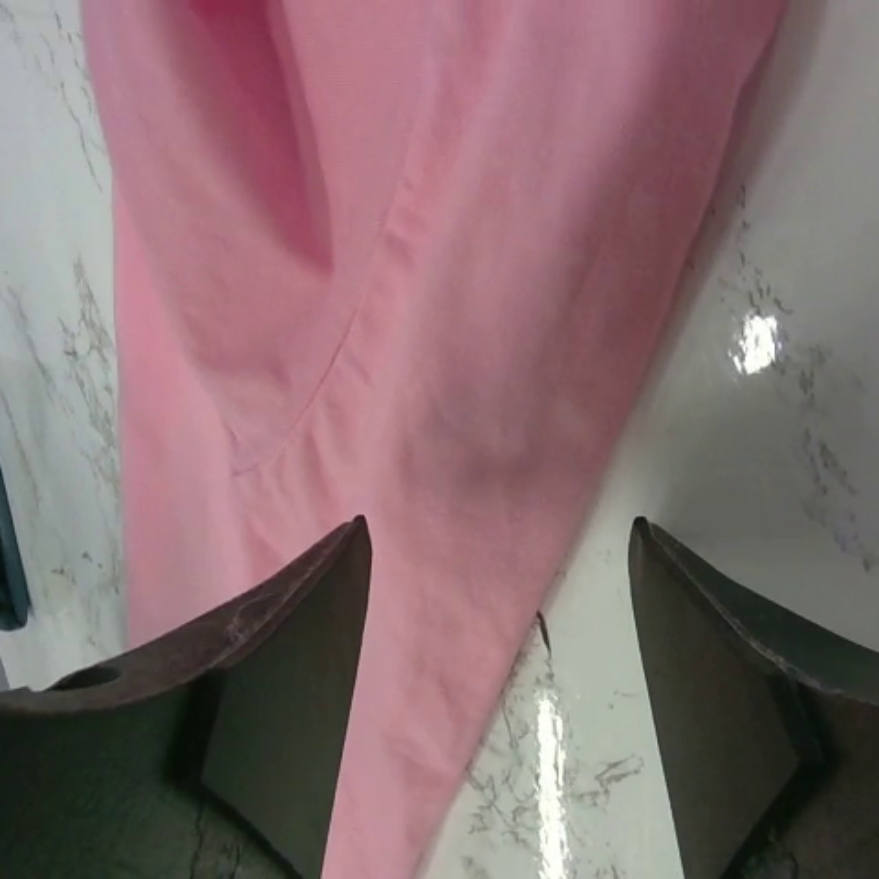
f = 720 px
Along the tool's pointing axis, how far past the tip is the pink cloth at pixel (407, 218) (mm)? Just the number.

67

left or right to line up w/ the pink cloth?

left

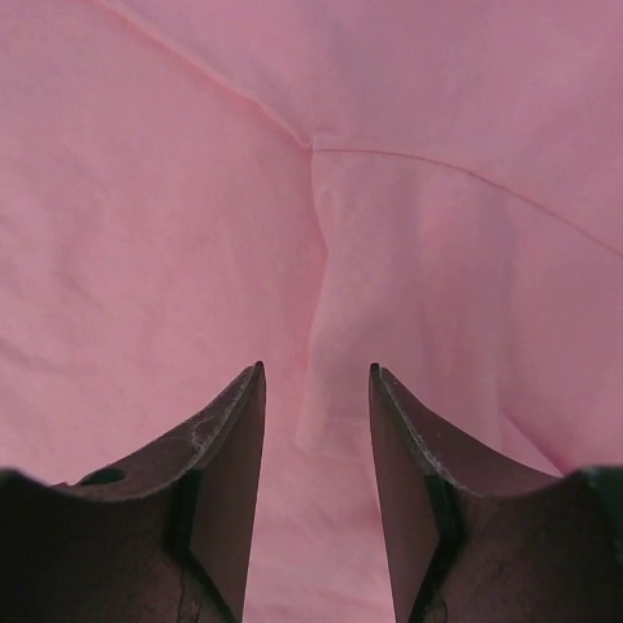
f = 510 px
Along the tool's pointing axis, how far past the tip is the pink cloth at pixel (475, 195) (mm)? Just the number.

83

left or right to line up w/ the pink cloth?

right

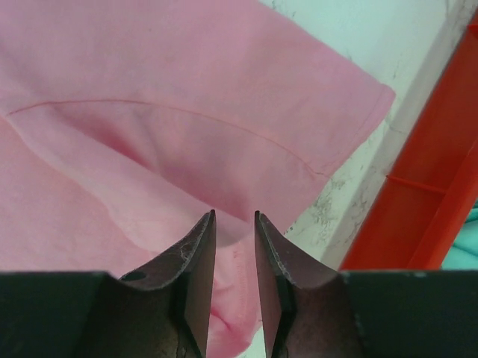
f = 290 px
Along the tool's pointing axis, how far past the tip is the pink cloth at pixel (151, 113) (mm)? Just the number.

64

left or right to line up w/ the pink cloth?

left

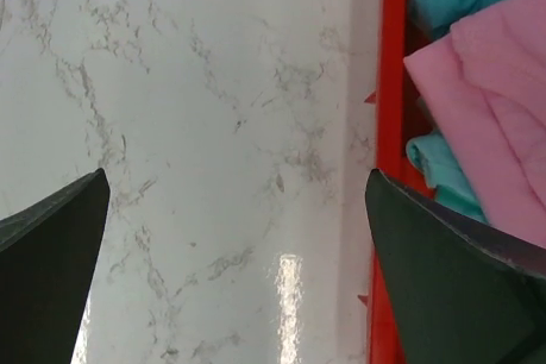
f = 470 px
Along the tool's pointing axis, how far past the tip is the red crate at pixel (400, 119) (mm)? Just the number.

105

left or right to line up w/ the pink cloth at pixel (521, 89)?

right

